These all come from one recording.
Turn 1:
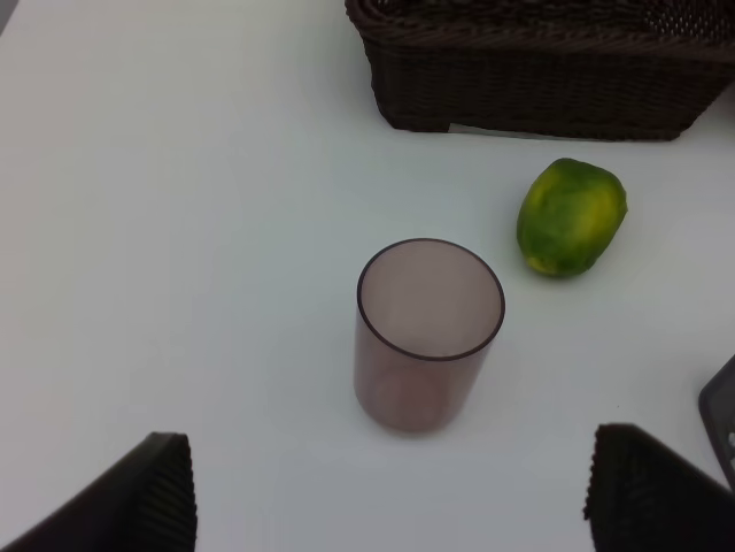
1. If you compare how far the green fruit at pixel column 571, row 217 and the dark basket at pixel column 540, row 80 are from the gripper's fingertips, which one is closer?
the green fruit
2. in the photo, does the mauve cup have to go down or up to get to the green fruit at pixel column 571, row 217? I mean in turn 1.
up
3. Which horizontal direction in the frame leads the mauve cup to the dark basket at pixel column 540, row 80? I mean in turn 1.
right
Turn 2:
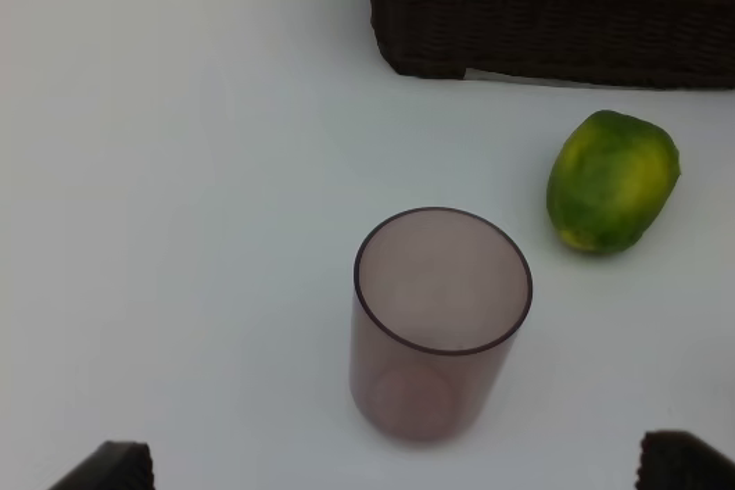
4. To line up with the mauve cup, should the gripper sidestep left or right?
right
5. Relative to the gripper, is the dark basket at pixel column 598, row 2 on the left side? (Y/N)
N
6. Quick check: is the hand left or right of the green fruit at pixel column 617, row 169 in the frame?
left
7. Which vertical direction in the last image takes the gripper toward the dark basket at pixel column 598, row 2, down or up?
up
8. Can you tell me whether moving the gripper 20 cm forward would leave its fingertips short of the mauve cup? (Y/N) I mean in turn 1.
Y
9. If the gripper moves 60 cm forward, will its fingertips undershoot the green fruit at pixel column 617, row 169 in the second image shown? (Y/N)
N
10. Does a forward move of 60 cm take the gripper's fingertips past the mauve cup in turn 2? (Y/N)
Y
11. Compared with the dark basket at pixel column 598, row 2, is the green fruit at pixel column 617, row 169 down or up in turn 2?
down
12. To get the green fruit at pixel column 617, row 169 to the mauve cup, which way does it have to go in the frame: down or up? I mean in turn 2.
down
